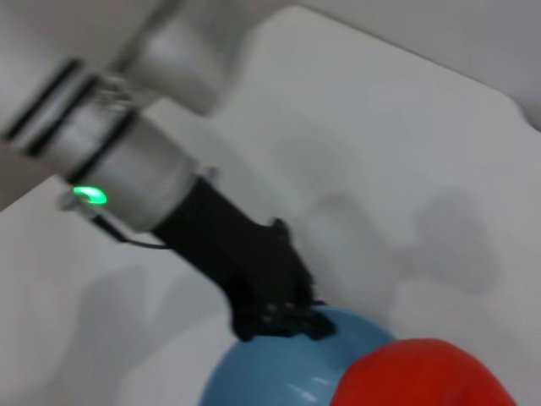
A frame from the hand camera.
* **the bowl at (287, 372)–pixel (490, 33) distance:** 38.0 centimetres
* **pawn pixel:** Not found
